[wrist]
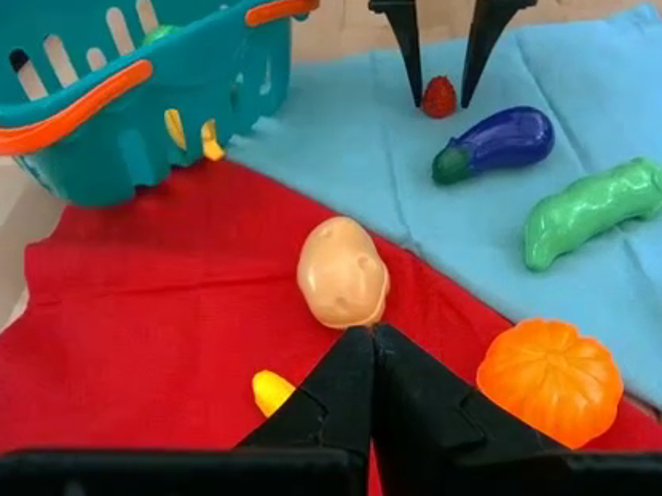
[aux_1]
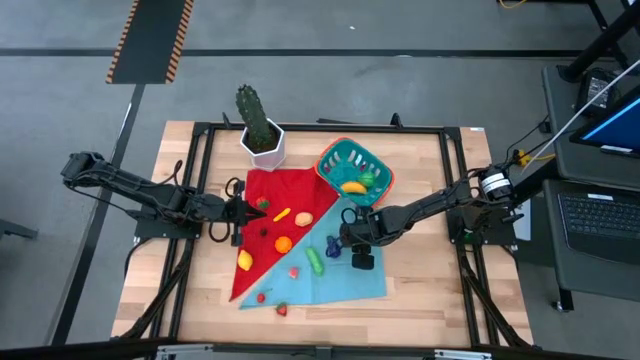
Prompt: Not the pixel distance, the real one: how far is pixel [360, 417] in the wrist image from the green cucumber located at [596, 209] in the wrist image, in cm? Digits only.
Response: 22.9

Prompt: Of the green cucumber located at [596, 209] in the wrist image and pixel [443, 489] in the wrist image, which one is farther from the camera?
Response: green cucumber located at [596, 209] in the wrist image

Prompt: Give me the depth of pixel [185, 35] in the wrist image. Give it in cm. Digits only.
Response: 27.7

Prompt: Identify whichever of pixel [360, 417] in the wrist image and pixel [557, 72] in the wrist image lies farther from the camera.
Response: pixel [557, 72] in the wrist image

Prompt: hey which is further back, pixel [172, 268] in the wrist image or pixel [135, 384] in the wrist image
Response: pixel [172, 268] in the wrist image

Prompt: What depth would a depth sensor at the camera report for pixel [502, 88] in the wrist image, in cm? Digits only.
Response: 37.2

